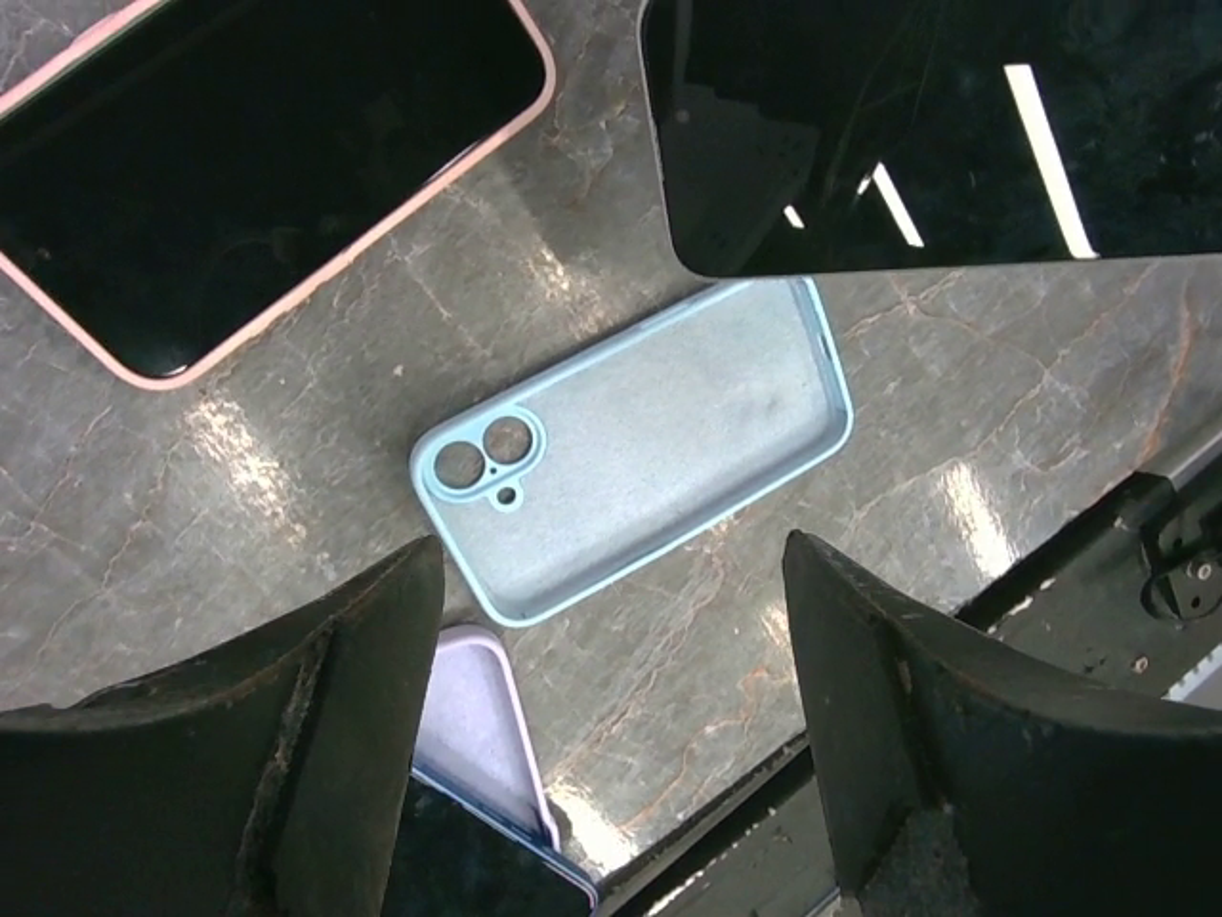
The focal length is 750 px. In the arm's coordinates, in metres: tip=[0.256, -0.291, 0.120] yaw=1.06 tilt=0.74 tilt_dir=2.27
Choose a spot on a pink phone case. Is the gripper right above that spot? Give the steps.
Pink phone case: at (35, 77)
Going straight down, the gripper lands at: (517, 456)
Gap right in the picture ≈ -0.117 m
Gap up in the picture ≈ 0.104 m
Picture right, in the arm's axes = (cos(yaw), sin(yaw)) = (cos(1.06), sin(1.06)) = (0.489, 0.872)
Picture up, in the arm's axes = (-sin(yaw), cos(yaw)) = (-0.872, 0.489)
Move = gap right × picture right + gap up × picture up = -0.117 × (0.489, 0.872) + 0.104 × (-0.872, 0.489) = (-0.148, -0.051) m
Goal = tip + move = (0.256, -0.291) + (-0.148, -0.051) = (0.108, -0.342) m
Length of the move = √((-0.148)² + (-0.051)²) = 0.157 m
Lined up (within 0.02 m)? 0.157 ≥ 0.02, so no
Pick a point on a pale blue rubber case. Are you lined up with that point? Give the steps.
Pale blue rubber case: at (711, 402)
Going straight down, the gripper lands at: (517, 456)
Gap right in the picture ≈ 0.071 m
Gap up in the picture ≈ 0.016 m
Picture right, in the arm's axes = (cos(yaw), sin(yaw)) = (cos(1.06), sin(1.06)) = (0.489, 0.872)
Picture up, in the arm's axes = (-sin(yaw), cos(yaw)) = (-0.872, 0.489)
Move = gap right × picture right + gap up × picture up = 0.071 × (0.489, 0.872) + 0.016 × (-0.872, 0.489) = (0.021, 0.070) m
Goal = tip + move = (0.256, -0.291) + (0.021, 0.070) = (0.277, -0.221) m
Length of the move = √(0.021² + 0.070²) = 0.073 m
Lined up (within 0.02 m)? 0.073 ≥ 0.02, so no
